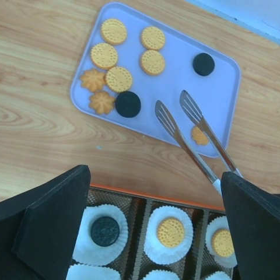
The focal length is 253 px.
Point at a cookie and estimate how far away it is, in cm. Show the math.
Position in the image: (118, 79)
Edges: (114, 66), (122, 90)
Apparent span = √((122 − 114)² + (90 − 66)²) = 25 px
Real span ≈ 4.5 cm
Distance from the camera = focal length × real span ÷ apparent span = 253 × 4.5 ÷ 25 = 45.5 cm
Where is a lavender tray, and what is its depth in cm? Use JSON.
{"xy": [222, 81], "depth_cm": 52.6}
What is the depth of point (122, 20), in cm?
46.9
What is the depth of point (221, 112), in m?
0.515
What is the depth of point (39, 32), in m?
0.417
